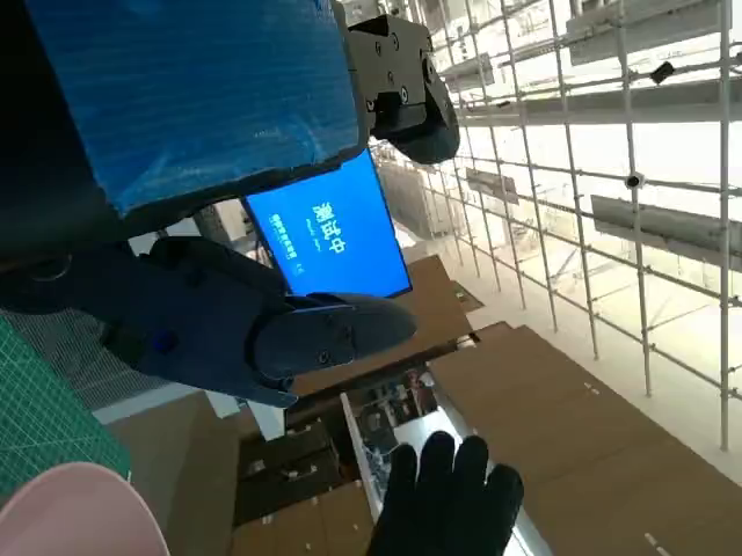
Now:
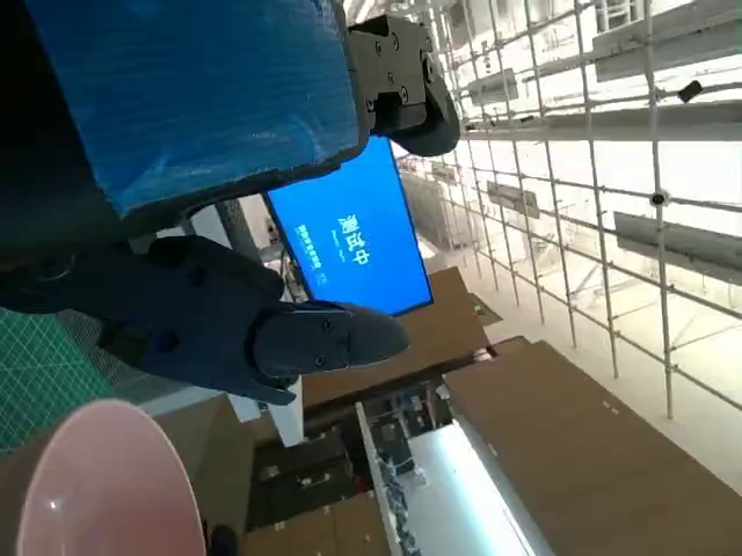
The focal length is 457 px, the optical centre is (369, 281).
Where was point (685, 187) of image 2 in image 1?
[660, 168]
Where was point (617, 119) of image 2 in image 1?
[592, 102]
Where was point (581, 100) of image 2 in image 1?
[556, 84]
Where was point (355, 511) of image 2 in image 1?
[342, 501]
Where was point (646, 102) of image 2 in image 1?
[619, 84]
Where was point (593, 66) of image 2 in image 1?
[567, 49]
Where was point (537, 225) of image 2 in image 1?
[516, 210]
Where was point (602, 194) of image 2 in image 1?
[579, 177]
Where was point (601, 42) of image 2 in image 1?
[574, 25]
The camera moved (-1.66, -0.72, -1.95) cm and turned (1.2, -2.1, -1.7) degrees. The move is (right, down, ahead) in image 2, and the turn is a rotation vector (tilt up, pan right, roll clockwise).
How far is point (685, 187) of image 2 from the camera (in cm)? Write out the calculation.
Same point in image 1: (660, 168)
Lens distortion: small
Corrected for the turn = (660, 168) rotated by (-1.2, 2.1, 1.7) degrees = (686, 185)
Parallax in y = 185 - 187 = -2 px, too small to triangulate
Depth by eye ≈ 280.9 cm
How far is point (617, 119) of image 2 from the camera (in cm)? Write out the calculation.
Same point in image 1: (592, 102)
Lens distortion: small
Corrected for the turn = (592, 102) rotated by (-1.2, 2.1, 1.7) degrees = (616, 117)
Parallax in y = 117 - 119 = -2 px, too small to triangulate
Depth by eye ≈ 306.7 cm
